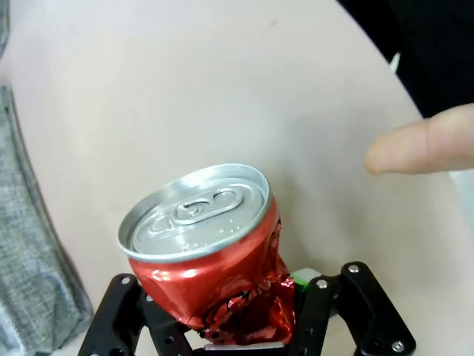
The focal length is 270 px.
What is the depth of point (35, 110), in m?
0.202
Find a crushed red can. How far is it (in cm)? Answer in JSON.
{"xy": [200, 240], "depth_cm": 9.0}
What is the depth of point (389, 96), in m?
0.137
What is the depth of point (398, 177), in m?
0.138
